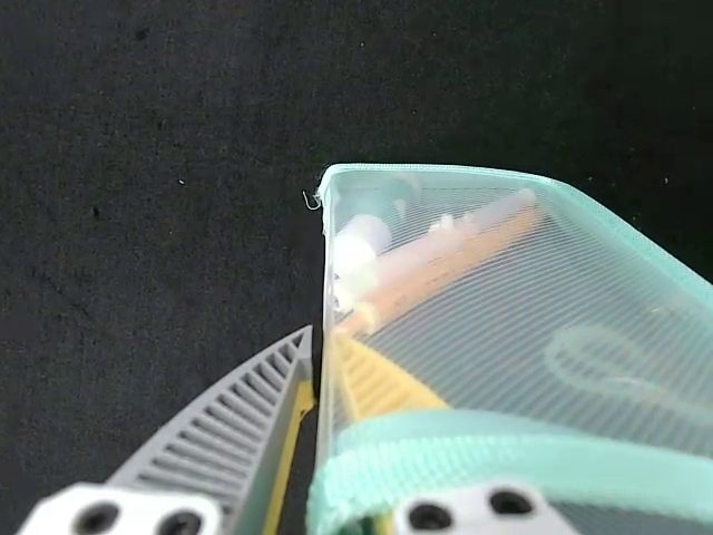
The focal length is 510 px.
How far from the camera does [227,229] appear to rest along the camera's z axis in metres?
0.243

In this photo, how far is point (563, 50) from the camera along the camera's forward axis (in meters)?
0.231

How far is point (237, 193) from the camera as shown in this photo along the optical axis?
0.240m

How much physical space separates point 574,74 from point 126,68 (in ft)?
0.668

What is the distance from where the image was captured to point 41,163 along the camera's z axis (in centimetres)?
23.6

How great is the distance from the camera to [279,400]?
104 millimetres

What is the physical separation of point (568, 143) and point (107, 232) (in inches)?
8.74

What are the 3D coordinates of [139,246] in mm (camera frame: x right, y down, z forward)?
(-98, -7, 244)

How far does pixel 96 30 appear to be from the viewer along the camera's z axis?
8.89 inches

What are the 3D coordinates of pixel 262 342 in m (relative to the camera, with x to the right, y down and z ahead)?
(-0.041, 0.041, 0.253)

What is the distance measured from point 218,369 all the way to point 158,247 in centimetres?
6.7

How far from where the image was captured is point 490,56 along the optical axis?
0.229m

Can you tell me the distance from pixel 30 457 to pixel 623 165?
13.00 inches

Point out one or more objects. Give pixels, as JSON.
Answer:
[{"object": "pouch", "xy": [500, 322]}]

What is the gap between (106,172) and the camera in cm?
23.7
